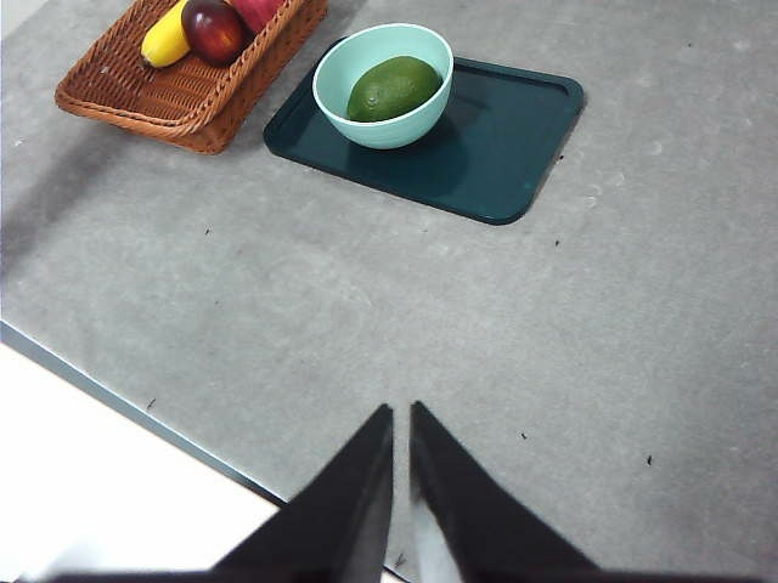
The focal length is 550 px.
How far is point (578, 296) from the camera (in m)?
0.393
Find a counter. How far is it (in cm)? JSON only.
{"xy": [401, 305], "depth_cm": 41.6}
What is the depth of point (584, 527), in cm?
32.2
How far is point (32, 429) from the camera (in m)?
0.427
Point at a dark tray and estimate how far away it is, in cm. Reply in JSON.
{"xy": [499, 146], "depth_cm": 47.1}
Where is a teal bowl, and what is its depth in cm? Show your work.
Location: (389, 134)
Edge pixels: (339, 131), (436, 34)
Size in pixels = √((436 - 339)² + (131 - 34)²) = 137 px
Actual size ≈ 12.1 cm
Distance from the camera = focal length × actual size / size in pixels = 550 × 12.1 / 137 = 48.6 cm
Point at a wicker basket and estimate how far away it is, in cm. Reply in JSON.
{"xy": [184, 91], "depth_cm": 57.7}
